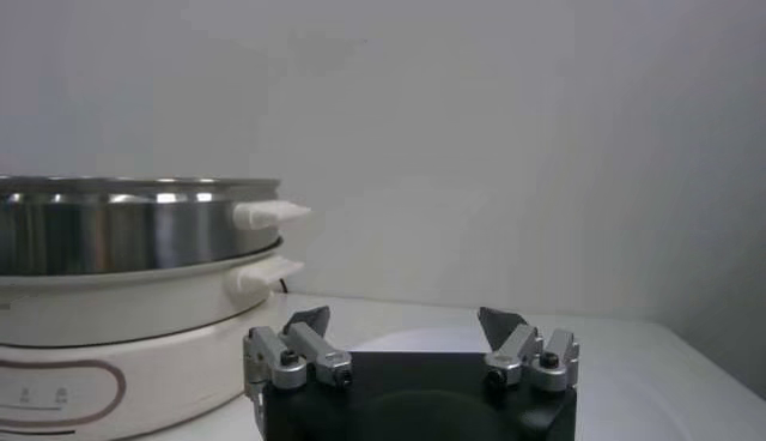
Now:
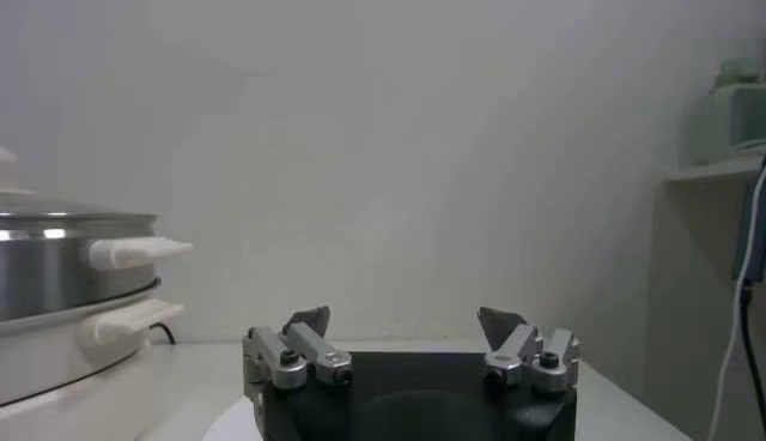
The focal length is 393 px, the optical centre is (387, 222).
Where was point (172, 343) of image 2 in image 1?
[286, 292]
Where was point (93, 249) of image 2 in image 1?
[236, 211]
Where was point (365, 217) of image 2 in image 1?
[468, 183]
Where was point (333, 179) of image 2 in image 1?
[436, 143]
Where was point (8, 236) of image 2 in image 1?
[174, 198]
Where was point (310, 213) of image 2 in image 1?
[413, 178]
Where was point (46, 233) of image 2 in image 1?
[198, 196]
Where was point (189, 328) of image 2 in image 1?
[305, 282]
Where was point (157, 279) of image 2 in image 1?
[280, 238]
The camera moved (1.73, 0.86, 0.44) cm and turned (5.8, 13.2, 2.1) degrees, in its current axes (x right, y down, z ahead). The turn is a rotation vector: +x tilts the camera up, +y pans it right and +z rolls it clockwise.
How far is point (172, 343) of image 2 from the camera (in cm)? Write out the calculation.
Match in image 1: (286, 292)
Lens distortion: small
With the camera's turn undone = (286, 292) rotated by (-5.8, -13.2, -2.1) degrees = (181, 349)
Parallax in x = 181 - 172 = 9 px, too small to triangulate
Depth ≈ 66.6 cm
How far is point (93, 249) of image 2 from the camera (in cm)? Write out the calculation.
Match in image 1: (236, 211)
Lens distortion: small
With the camera's turn undone = (236, 211) rotated by (-5.8, -13.2, -2.1) degrees = (119, 260)
Parallax in x = 119 - 93 = 26 px
Pixels from centre = 119 - 387 = -268 px
Depth = (focal length * move right - pixels from centre * move ahead) / parallax = (393 * 1.73 - (-268) * 0.44) / 26 = (679.89 - (-117.92)) / 26 = 797.81 / 26 = 30.7 cm
